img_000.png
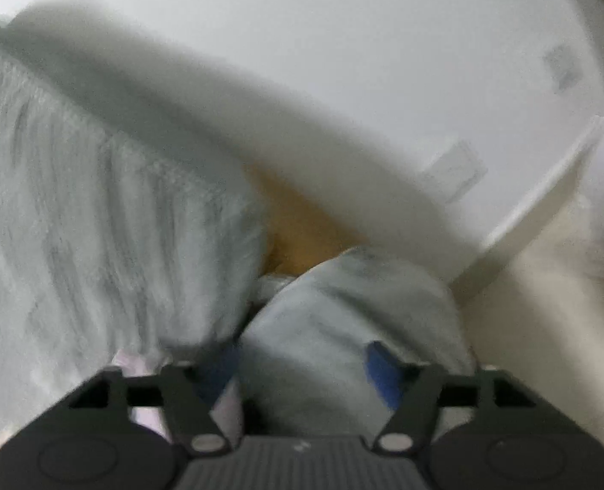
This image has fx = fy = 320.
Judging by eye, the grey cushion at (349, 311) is 0.26 m from the camera.
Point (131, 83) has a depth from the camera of 0.30 m.
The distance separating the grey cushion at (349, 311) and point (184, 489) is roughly 0.23 m.
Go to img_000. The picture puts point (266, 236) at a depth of 0.27 m.
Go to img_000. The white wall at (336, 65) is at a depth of 0.34 m.
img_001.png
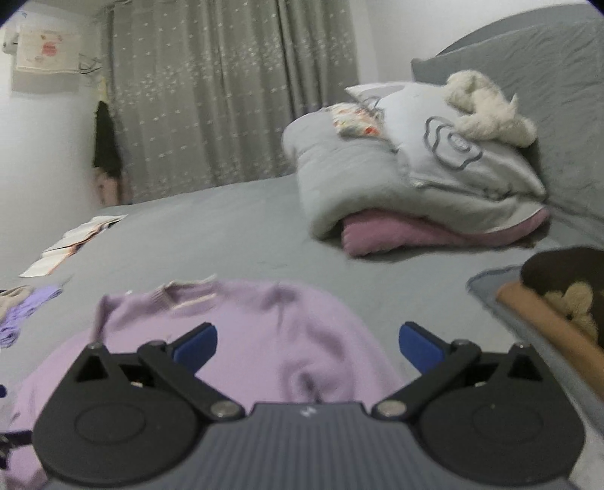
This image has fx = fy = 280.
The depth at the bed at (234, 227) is 0.83 m.
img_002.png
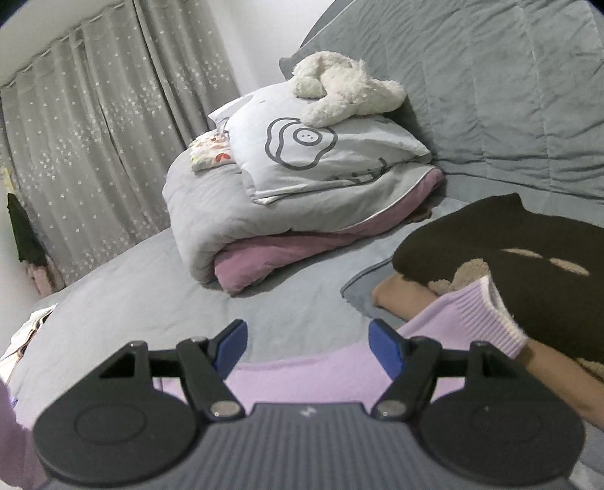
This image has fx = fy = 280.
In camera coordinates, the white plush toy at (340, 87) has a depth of 0.50 m.
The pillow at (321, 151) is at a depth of 0.49 m.
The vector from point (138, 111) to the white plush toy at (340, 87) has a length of 2.09 m.
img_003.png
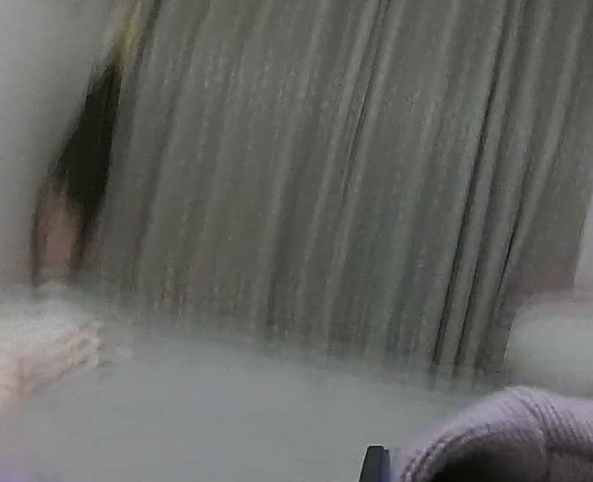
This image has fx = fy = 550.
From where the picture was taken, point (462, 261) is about 2.35 m away.
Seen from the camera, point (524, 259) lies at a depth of 2.35 m.
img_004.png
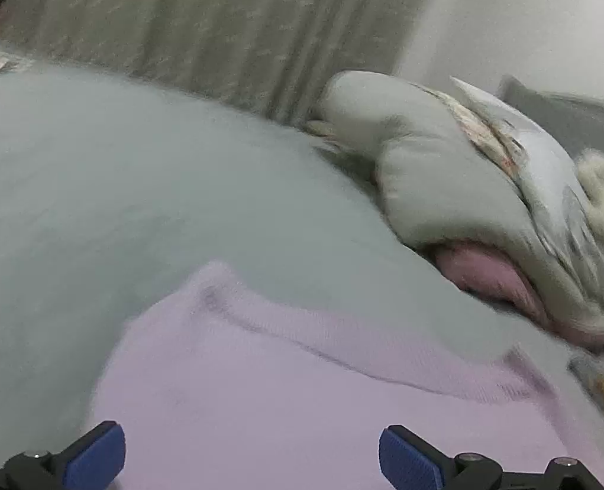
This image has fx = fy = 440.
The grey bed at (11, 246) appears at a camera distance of 0.31 m.
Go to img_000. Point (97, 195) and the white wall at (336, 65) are 0.29 m apart.
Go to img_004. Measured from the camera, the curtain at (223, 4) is 2.12 m away.
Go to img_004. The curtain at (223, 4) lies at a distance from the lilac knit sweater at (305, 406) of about 2.38 m.
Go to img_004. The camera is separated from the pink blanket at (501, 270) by 0.72 m.
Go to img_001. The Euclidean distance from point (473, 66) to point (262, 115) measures 1.77 m.
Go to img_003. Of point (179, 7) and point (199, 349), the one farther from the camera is point (179, 7).
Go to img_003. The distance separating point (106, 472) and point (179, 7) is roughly 2.33 m.
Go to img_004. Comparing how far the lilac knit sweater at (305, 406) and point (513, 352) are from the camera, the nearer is the lilac knit sweater at (305, 406).
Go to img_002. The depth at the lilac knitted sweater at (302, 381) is 0.29 m.
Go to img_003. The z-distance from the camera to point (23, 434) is 0.74 m.
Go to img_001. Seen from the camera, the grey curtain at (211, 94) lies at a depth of 1.97 m.
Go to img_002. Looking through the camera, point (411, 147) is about 0.51 m away.
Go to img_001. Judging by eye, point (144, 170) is 2.20 m from the camera.
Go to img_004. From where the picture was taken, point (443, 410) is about 0.32 m away.
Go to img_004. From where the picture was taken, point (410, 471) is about 0.11 m away.
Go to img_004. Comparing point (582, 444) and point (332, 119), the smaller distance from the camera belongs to point (582, 444).
